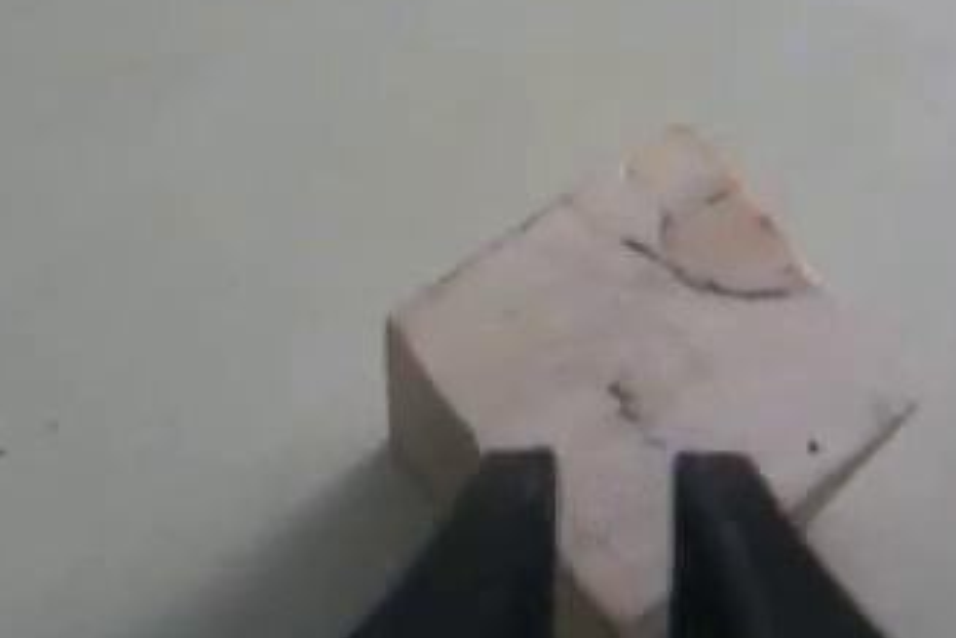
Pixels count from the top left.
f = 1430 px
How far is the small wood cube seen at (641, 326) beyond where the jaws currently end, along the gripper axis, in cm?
roughly 1.9 centimetres
